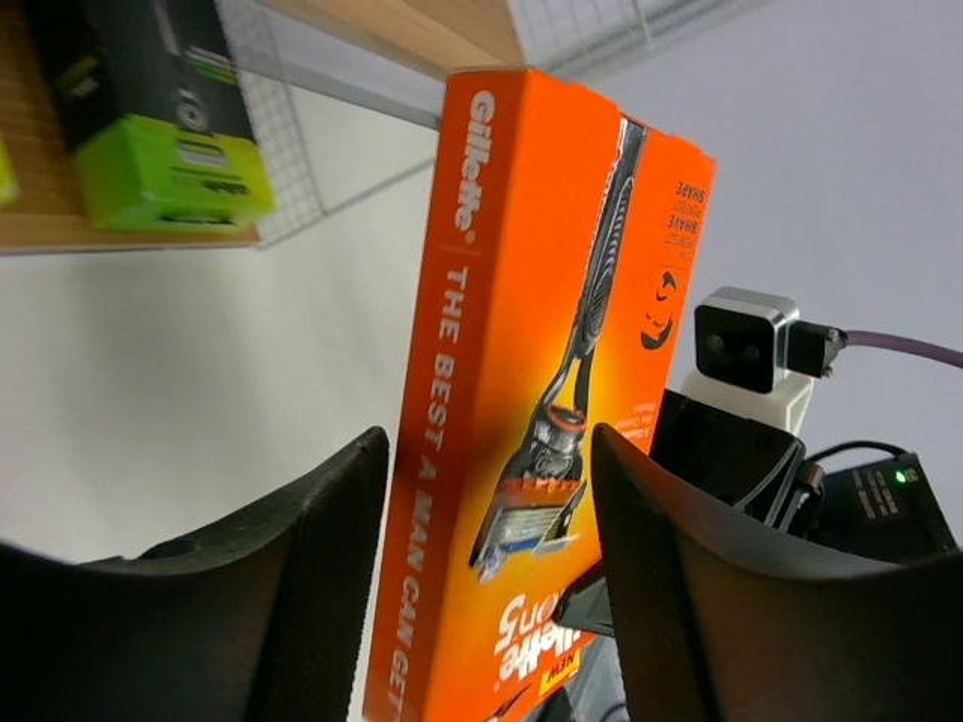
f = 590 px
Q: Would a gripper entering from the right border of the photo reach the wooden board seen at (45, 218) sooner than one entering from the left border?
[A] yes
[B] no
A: [B]
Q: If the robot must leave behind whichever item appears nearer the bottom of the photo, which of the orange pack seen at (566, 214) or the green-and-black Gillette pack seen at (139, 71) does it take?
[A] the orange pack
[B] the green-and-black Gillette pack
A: [B]
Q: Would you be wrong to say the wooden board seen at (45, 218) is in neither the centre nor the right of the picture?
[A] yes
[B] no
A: [B]
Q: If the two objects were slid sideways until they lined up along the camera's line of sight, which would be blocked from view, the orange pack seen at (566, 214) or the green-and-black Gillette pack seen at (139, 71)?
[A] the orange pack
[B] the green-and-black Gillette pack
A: [B]
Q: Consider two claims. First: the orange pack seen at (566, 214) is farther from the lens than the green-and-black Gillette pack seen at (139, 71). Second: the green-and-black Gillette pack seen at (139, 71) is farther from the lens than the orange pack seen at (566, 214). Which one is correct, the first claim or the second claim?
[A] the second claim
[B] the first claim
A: [A]
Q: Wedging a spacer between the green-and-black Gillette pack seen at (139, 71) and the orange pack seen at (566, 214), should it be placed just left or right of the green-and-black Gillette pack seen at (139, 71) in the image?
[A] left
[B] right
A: [B]
